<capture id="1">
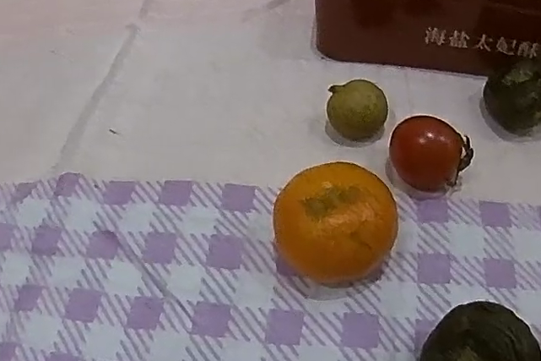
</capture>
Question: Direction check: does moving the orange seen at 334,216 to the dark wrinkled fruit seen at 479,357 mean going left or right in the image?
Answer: Right.

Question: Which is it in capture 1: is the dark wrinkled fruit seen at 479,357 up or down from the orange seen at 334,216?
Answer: Down.

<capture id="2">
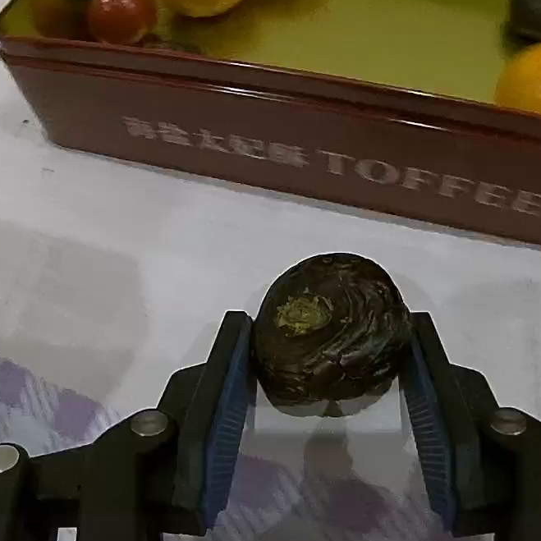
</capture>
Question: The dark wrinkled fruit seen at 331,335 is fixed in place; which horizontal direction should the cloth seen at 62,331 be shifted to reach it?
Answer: Right.

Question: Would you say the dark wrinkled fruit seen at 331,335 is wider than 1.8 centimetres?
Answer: Yes.

